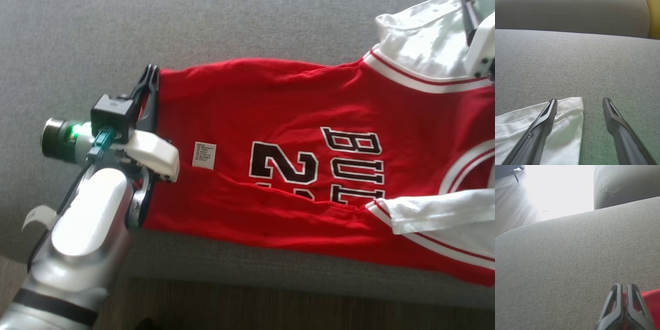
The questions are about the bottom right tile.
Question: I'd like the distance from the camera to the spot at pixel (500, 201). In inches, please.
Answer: The spot at pixel (500, 201) sits about 68.9 inches away.

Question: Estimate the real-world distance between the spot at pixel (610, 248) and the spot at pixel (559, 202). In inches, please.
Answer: Best guess: 48.8 inches.

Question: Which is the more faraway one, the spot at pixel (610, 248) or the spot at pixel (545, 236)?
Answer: Probably the spot at pixel (545, 236).

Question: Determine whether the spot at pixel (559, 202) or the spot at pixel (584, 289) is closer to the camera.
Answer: The spot at pixel (584, 289) is closer to the camera.

